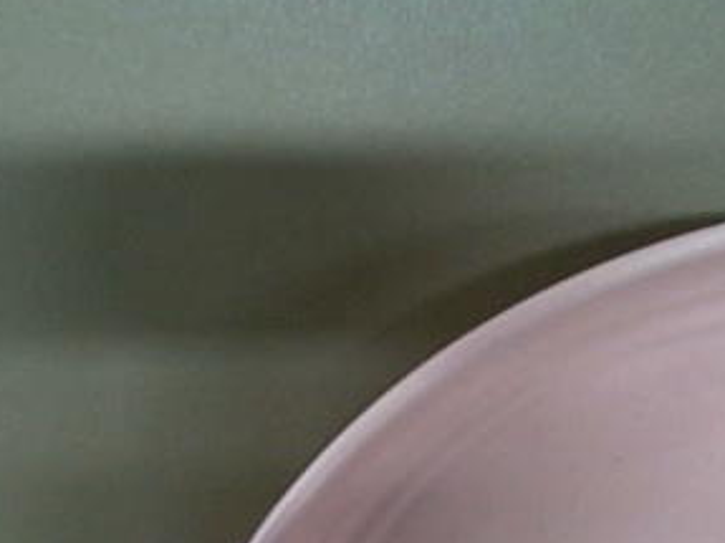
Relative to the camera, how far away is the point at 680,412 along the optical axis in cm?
15.2

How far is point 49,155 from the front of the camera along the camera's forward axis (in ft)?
0.476

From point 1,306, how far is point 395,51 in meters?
0.071

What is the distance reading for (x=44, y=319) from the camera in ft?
0.491

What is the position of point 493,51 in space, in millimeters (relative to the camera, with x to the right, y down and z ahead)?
(18, -31, 144)

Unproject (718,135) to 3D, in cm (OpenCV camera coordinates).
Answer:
(5.1, -1.9, 14.8)

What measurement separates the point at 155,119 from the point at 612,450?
86 millimetres

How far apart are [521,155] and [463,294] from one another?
22mm

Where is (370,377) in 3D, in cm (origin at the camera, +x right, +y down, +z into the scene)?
(0.1, 1.7, 15.3)

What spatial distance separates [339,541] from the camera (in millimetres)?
152

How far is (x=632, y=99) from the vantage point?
0.147m

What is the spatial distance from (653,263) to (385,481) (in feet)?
0.173

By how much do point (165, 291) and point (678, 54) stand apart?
82 millimetres

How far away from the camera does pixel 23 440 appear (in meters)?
0.153

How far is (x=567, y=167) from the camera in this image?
0.148m

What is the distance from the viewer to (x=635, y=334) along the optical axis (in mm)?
147

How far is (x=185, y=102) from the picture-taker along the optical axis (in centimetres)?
14.4
